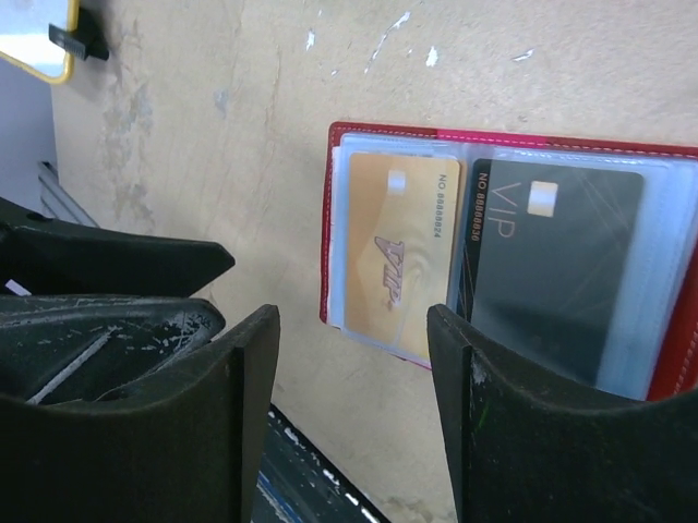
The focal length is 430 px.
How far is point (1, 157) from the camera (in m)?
0.502
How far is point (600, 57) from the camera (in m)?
0.130
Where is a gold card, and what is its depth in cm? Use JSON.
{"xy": [404, 196], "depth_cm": 17.8}
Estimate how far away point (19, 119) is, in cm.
49.0
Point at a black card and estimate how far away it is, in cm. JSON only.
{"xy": [549, 228], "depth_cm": 13.9}
